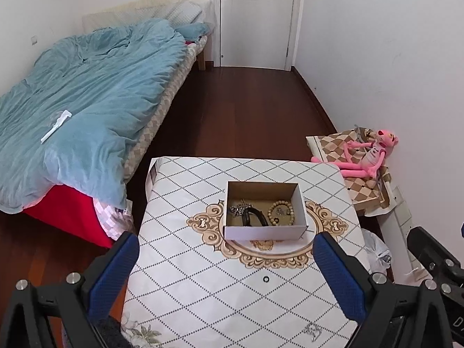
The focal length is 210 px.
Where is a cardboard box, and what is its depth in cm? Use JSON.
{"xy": [260, 195], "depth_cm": 54.3}
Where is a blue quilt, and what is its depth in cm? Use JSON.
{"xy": [110, 76], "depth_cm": 87.3}
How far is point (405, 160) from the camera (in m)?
0.70
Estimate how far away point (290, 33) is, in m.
2.01
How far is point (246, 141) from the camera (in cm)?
142.4
